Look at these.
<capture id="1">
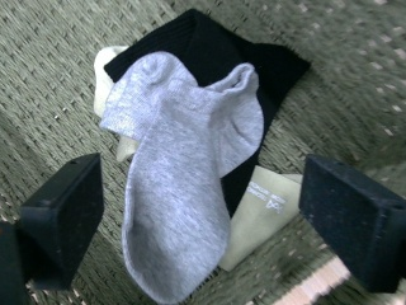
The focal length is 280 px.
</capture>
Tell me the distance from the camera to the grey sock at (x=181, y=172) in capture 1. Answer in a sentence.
The depth is 14.7 cm.

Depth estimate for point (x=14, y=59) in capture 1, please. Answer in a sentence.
It's 22.8 cm away.

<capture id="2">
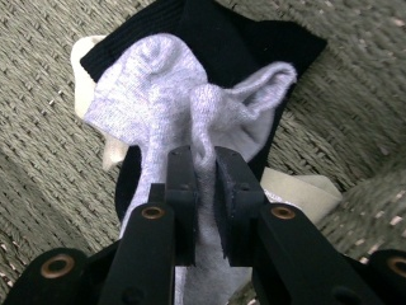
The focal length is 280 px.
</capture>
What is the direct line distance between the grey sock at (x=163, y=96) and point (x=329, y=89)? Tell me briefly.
Somewhere around 11.3 cm.

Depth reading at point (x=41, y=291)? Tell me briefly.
4.8 cm from the camera.

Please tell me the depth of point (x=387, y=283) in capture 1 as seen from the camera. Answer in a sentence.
The depth is 7.1 cm.

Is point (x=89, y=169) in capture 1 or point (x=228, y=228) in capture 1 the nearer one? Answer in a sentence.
Point (x=89, y=169) in capture 1 is closer to the camera.

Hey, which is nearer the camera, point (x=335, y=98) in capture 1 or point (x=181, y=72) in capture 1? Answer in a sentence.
That would be point (x=181, y=72) in capture 1.

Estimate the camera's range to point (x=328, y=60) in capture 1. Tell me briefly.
Depth: 19.1 cm.

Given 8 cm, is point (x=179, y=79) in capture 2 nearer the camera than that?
no

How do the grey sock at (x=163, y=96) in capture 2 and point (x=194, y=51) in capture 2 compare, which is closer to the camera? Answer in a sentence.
That's the grey sock at (x=163, y=96) in capture 2.

